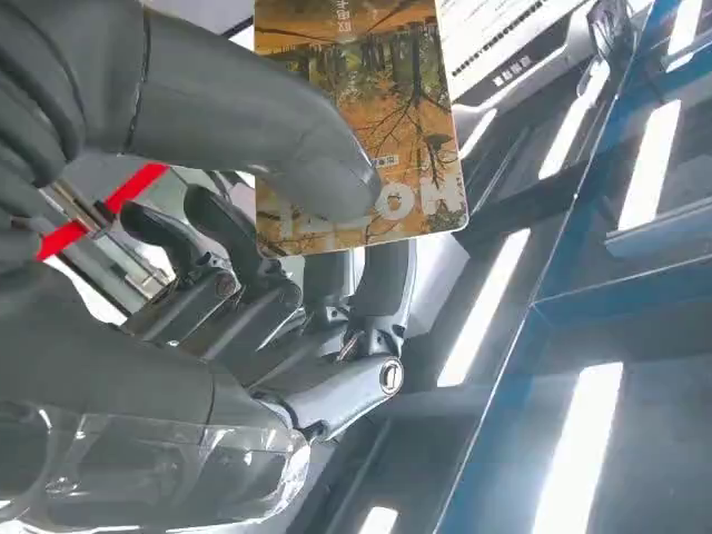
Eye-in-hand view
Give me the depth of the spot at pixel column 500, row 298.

345.3 cm.

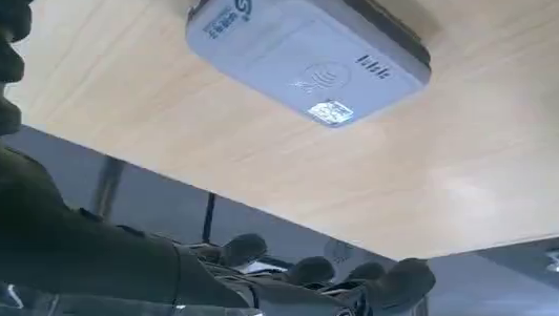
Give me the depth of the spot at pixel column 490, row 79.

29.3 cm.

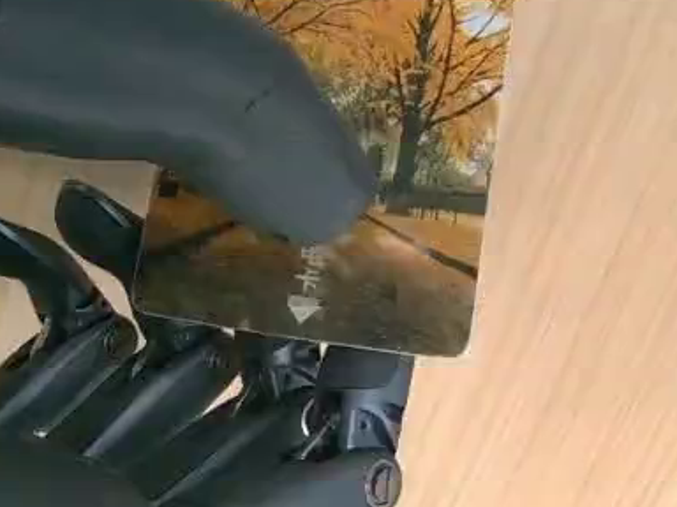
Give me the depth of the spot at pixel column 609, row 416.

24.1 cm.

